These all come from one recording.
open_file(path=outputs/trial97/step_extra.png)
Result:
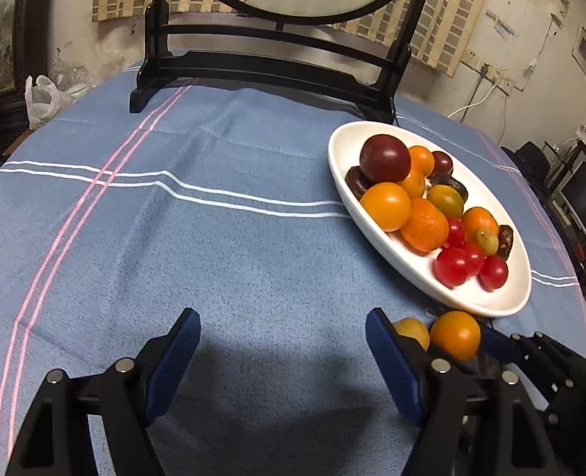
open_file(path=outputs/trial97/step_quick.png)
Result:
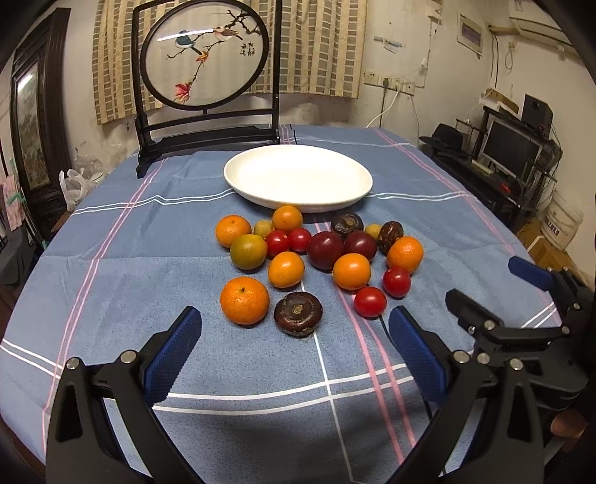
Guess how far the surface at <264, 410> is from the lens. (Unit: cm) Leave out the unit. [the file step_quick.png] 13.9
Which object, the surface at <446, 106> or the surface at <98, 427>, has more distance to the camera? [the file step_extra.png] surface at <446, 106>
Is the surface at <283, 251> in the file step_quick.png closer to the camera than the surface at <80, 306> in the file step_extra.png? nope
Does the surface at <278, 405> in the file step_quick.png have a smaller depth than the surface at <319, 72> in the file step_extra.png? yep
